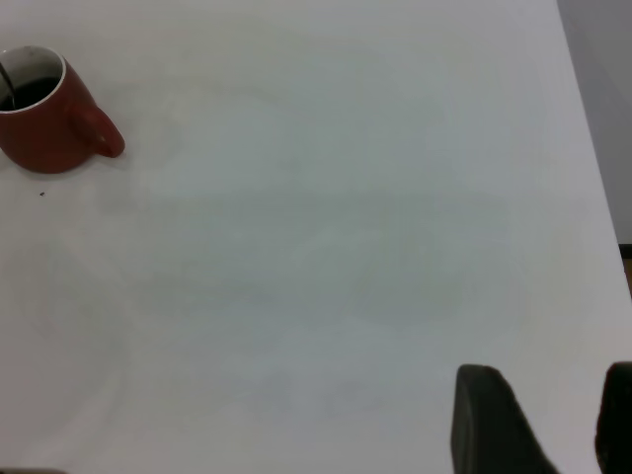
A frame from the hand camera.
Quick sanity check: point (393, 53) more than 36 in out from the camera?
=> no
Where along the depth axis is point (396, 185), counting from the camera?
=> ~570 mm
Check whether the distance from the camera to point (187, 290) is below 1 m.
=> yes
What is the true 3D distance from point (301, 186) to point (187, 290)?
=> ~146 mm
